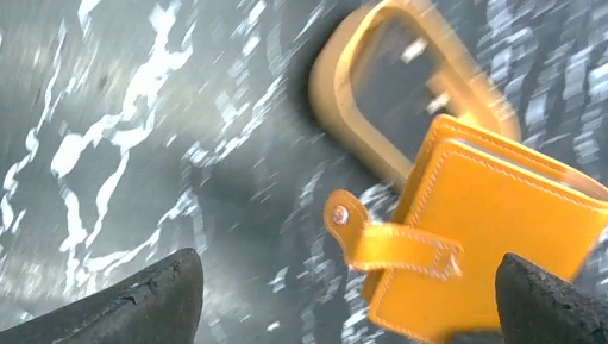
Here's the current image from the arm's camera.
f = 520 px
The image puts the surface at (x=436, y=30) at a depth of fifteen inches.
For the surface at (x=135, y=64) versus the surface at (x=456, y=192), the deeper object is the surface at (x=135, y=64).
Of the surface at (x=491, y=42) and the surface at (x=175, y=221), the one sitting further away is the surface at (x=491, y=42).
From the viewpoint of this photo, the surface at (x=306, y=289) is fifteen inches away.
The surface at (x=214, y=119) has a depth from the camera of thirteen inches.
